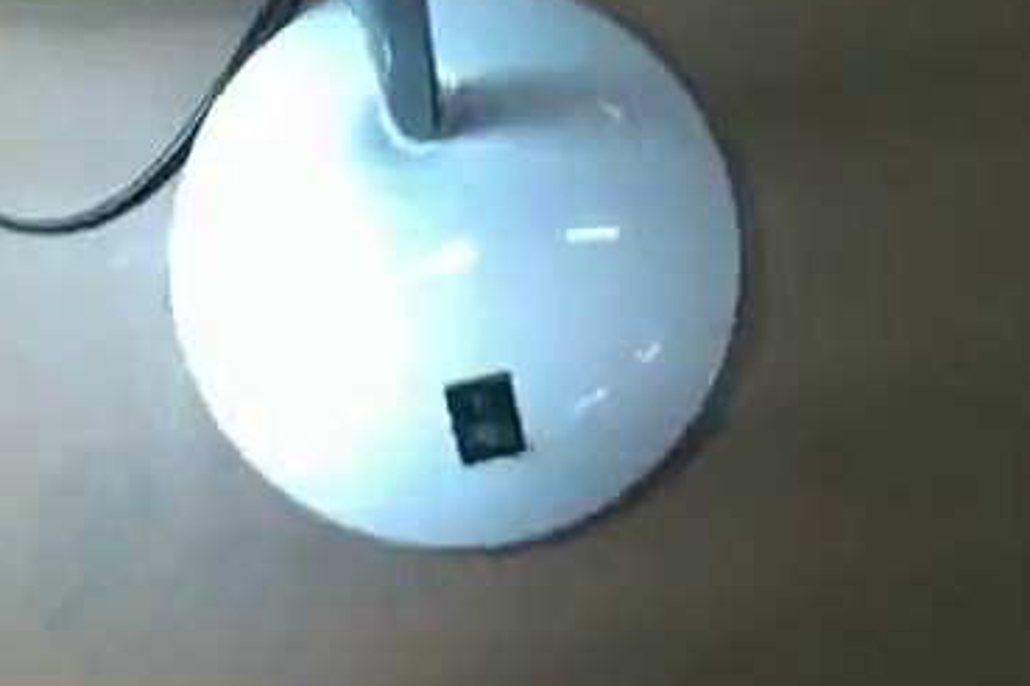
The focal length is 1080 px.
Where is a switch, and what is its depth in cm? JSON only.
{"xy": [481, 419], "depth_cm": 24.8}
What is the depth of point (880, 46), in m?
0.27
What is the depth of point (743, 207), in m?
0.27
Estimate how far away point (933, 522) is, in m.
0.28
